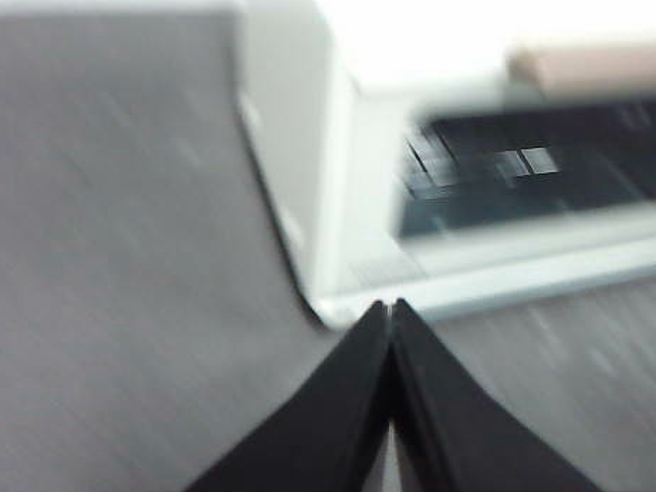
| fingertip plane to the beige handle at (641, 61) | 18.9 cm |
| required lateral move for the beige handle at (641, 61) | Right |
